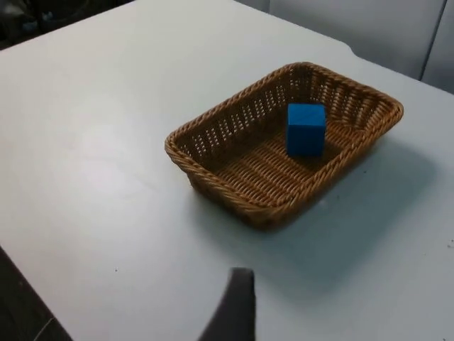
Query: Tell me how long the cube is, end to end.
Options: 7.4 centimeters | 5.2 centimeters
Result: 7.4 centimeters
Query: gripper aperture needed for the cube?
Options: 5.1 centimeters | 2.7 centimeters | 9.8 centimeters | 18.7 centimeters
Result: 5.1 centimeters
